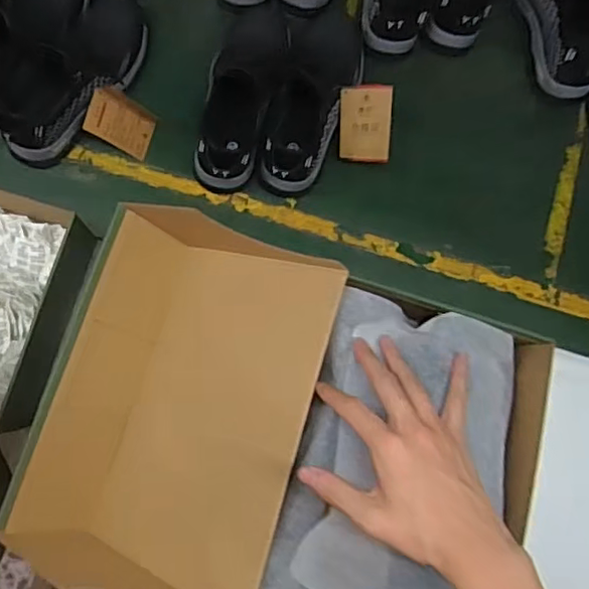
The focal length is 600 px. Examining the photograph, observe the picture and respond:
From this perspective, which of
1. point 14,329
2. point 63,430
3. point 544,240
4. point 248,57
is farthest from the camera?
point 544,240

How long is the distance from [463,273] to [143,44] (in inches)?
22.30

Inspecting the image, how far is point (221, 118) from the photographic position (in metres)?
0.783

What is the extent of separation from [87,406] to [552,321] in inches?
25.11

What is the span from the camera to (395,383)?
510 mm

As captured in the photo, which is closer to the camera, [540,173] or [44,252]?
[44,252]

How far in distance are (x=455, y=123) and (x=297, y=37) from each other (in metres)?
0.286

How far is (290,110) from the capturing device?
782mm

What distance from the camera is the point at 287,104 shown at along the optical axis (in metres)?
0.781

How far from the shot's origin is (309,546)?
0.520 m

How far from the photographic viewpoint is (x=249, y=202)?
0.839 meters

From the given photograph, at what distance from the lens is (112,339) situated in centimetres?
56.4

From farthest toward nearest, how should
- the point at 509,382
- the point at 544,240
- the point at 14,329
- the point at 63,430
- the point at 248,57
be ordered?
the point at 544,240, the point at 248,57, the point at 14,329, the point at 509,382, the point at 63,430

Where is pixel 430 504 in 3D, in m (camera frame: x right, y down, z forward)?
(0.095, 0.149, 0.453)

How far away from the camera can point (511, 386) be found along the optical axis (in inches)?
23.88

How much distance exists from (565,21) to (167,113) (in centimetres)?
58.2

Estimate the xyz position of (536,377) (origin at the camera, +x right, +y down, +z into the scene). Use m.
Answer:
(0.217, 0.073, 0.581)

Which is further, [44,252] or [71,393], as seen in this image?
[44,252]

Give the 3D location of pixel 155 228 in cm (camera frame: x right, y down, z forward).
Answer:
(-13.8, -6.6, 57.6)

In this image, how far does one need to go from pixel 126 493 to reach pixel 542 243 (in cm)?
66.7

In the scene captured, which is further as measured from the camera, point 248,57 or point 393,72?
point 393,72

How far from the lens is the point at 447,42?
89.7 cm

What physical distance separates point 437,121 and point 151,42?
1.524ft
